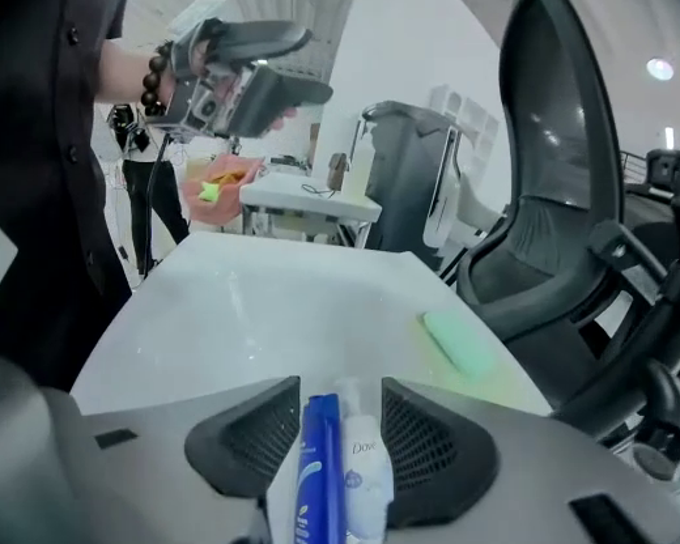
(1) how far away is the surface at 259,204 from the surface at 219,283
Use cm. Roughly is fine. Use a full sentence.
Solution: The distance from the surface at 219,283 to the surface at 259,204 is 47 cm.
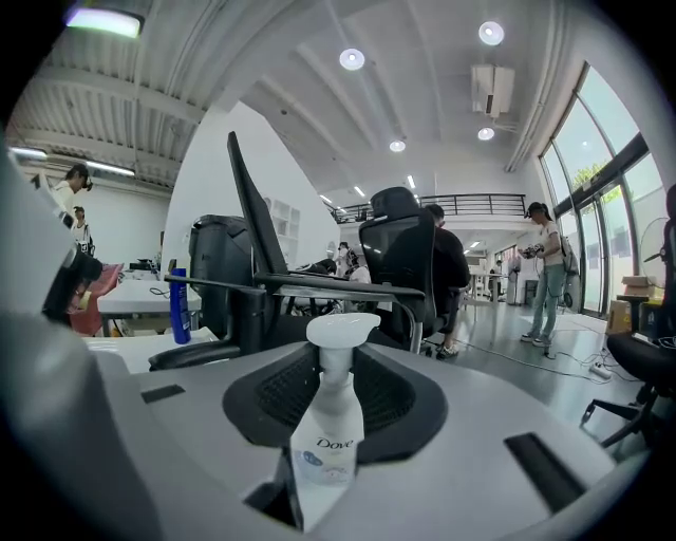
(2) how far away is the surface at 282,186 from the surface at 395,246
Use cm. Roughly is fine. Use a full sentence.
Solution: The distance from the surface at 395,246 to the surface at 282,186 is 292 cm.
